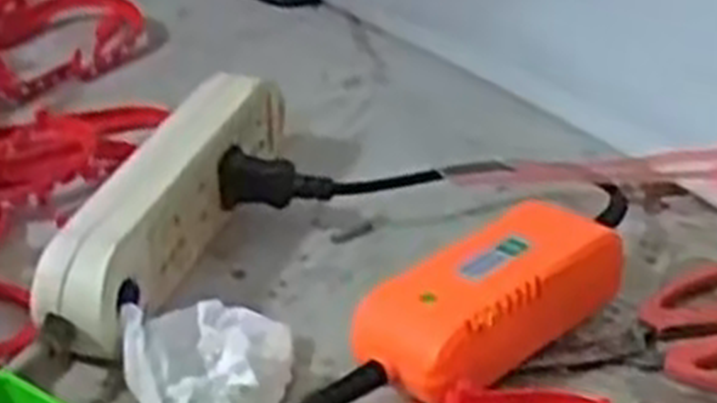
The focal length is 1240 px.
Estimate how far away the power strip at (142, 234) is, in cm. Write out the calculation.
Opposite edges: (270, 80), (55, 344)
Physical span ~ 14.9 cm
Span in the image = sqrt((270 - 55)**2 + (344 - 80)**2) = 340 px
Distance from the camera = focal length * physical span / span in the image = 1240 * 14.9 / 340 = 54.3 cm
